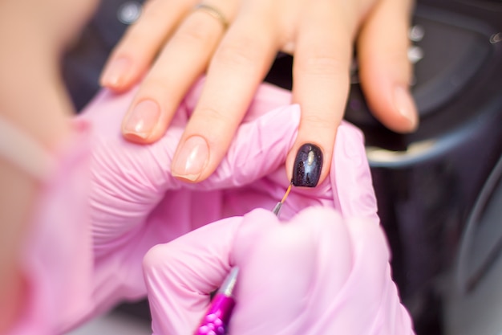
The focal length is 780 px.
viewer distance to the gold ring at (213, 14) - 32.9 cm
